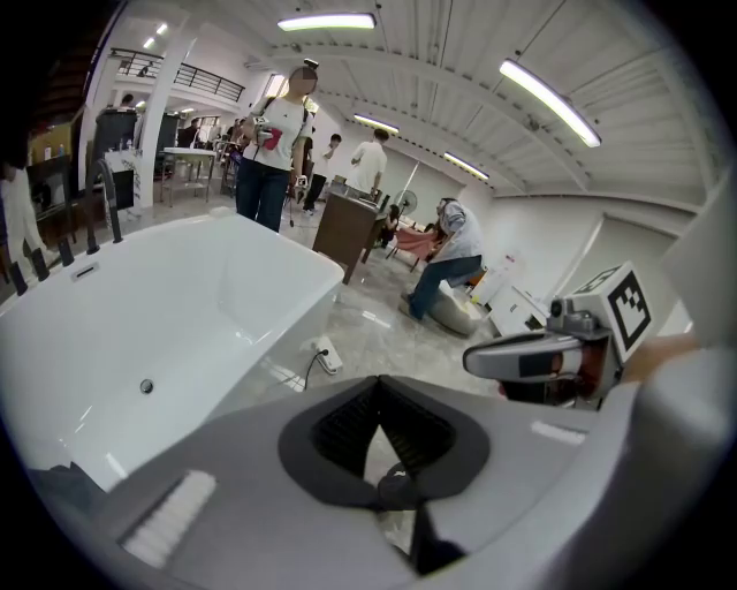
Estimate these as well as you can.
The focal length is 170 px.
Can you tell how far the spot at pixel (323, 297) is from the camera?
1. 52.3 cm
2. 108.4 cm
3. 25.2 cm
1
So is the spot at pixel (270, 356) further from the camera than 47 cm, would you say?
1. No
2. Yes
1
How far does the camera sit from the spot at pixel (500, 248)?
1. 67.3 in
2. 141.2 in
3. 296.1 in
2
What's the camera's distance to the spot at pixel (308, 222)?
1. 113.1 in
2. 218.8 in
1
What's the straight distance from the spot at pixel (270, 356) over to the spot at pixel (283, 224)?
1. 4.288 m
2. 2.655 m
2
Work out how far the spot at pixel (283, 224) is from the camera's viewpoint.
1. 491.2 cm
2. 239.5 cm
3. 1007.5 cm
2
